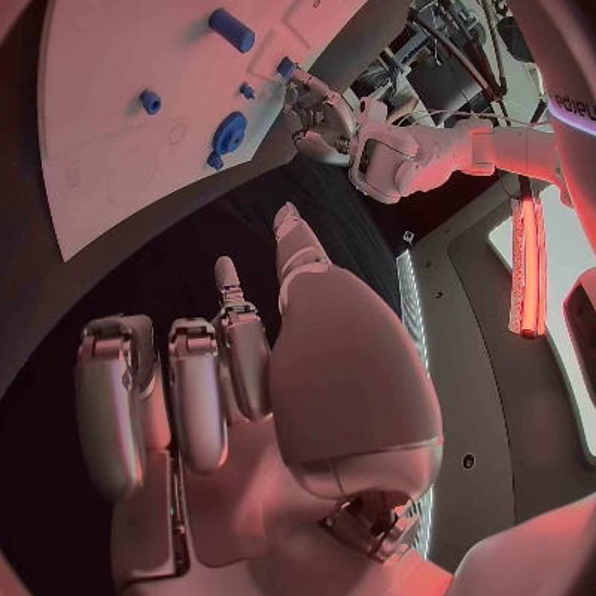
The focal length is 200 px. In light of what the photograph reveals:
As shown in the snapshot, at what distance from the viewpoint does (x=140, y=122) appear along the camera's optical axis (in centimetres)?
11.0

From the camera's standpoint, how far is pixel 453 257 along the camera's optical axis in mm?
1768

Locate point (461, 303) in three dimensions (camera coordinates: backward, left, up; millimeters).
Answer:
(-1408, -1401, -33)

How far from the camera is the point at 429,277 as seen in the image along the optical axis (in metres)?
1.909

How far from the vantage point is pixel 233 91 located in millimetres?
192

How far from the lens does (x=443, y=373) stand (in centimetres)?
121.1

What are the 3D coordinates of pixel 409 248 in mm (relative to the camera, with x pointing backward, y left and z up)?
(-2560, -1561, 556)

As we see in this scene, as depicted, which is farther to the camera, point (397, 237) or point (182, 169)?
point (397, 237)

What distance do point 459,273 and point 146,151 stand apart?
224.9 cm

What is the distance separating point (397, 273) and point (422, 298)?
72.4 cm

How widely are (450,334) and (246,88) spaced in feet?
5.794

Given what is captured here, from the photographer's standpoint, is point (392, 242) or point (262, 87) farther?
point (392, 242)

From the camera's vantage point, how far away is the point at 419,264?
2191 millimetres

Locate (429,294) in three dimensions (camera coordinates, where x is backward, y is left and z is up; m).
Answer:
(-1.775, -1.320, 0.031)

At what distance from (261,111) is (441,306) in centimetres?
190.0

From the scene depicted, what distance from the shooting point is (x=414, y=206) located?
234.4 centimetres

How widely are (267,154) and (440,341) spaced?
1.627m

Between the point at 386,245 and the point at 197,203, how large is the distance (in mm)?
2721

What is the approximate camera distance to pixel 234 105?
21.6 centimetres

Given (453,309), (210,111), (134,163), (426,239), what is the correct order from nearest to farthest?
(134,163) → (210,111) → (453,309) → (426,239)

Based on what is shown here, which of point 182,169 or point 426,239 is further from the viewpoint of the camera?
point 426,239

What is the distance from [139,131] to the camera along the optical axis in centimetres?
12.0

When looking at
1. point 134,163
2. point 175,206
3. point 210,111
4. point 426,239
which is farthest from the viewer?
point 426,239
